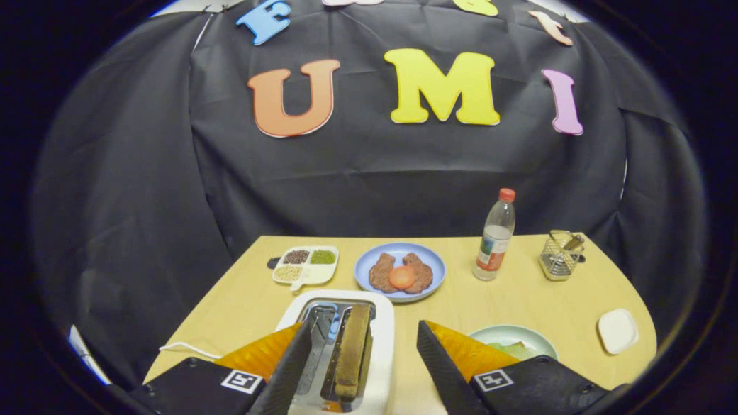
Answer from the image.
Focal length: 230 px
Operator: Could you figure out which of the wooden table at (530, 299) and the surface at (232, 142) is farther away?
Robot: surface at (232, 142)
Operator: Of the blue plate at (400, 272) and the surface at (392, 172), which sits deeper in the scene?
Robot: surface at (392, 172)
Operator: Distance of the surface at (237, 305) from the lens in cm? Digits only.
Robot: 42
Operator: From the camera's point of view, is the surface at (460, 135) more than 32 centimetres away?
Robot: Yep
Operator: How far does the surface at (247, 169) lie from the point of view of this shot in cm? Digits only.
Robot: 73
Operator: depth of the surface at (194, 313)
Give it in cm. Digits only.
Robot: 37
